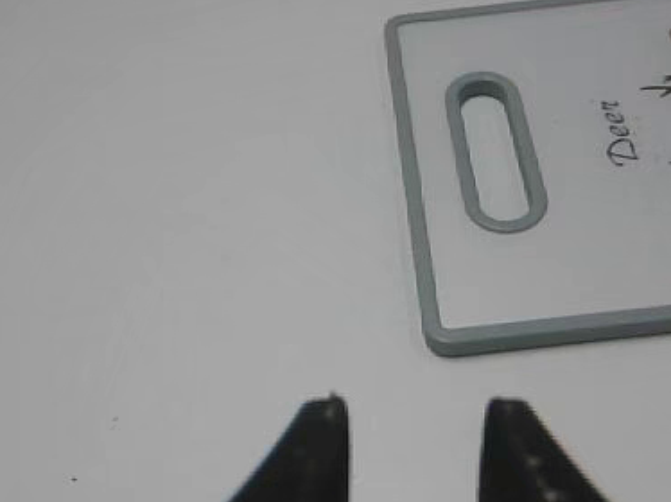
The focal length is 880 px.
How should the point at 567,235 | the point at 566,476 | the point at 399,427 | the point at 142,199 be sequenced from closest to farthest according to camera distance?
the point at 566,476, the point at 399,427, the point at 567,235, the point at 142,199

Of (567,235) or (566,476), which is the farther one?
(567,235)

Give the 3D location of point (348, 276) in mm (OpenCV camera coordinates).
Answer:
(6, 12, 412)

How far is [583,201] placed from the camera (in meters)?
0.416

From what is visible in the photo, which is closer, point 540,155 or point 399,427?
point 399,427

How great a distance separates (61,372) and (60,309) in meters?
0.035

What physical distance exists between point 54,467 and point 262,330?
101 millimetres

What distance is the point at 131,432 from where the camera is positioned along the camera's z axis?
14.89 inches

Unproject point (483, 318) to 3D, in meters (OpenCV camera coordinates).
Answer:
(0.065, 0.030, 0.384)

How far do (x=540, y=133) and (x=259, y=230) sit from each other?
0.153 m

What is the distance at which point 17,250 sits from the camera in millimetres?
449

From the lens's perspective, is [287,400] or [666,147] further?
[666,147]

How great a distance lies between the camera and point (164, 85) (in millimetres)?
511

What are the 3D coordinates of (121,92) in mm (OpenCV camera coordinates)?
(-122, -91, 512)

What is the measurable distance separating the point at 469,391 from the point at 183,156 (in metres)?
0.205

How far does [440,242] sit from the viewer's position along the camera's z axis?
41.3 centimetres

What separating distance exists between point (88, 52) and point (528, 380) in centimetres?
33.3

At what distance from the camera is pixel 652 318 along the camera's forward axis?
0.372 meters

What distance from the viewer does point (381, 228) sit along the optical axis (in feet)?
1.399

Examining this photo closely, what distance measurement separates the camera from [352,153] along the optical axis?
460mm

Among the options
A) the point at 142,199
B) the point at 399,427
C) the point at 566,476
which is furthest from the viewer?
the point at 142,199

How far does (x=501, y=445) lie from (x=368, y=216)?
1.093ft

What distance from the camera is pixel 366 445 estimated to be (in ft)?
1.181
